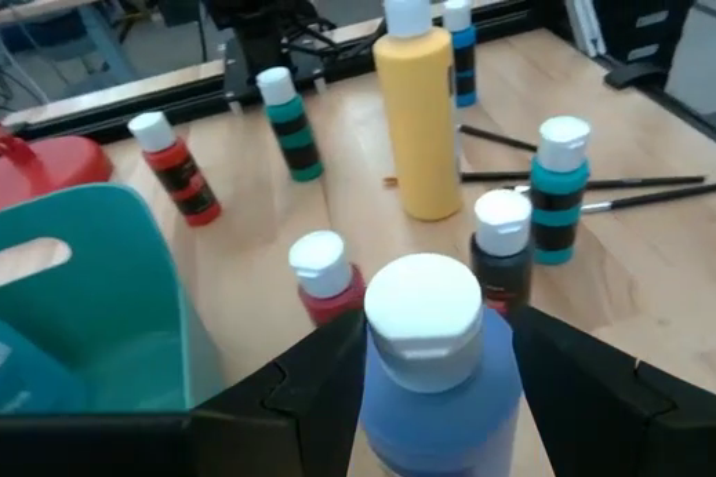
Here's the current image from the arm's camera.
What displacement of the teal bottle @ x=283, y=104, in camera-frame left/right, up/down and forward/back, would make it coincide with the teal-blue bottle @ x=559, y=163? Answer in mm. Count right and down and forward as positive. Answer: 190, 73, -116
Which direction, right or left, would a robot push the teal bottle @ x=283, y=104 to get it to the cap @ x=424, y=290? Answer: right
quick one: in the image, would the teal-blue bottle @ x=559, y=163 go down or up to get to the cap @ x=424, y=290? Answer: down
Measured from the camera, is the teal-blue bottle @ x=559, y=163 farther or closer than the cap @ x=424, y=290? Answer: farther
